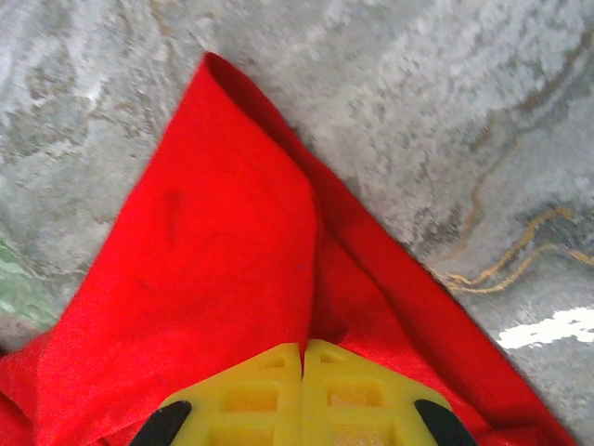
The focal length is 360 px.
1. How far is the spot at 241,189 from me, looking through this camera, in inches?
5.4 in.
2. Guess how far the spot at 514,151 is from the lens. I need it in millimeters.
93 mm.
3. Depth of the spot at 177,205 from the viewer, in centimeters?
15.6 cm.
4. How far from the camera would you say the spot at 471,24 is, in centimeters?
8.8 cm.
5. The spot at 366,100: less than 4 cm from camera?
No.
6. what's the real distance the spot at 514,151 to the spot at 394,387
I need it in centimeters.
6.7 cm.
